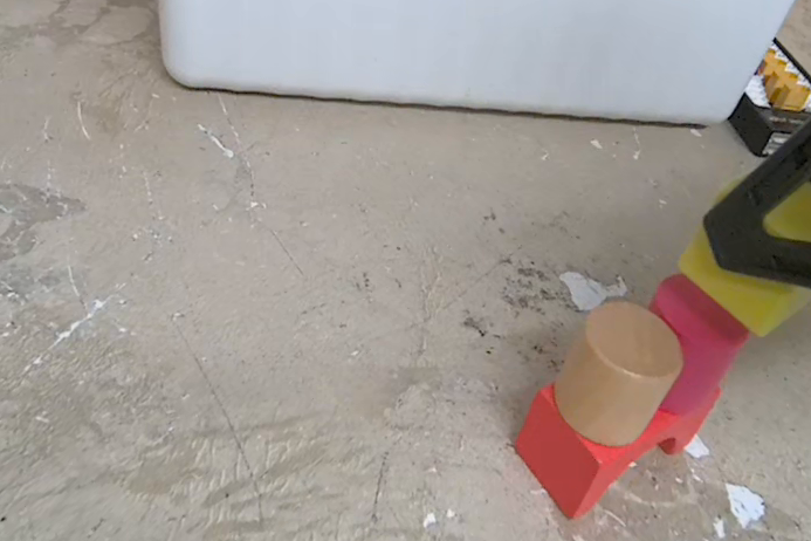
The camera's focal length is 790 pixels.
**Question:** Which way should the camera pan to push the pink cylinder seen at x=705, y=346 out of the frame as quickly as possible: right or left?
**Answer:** Left

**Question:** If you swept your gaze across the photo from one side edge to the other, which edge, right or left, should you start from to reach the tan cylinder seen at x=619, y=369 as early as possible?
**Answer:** Right

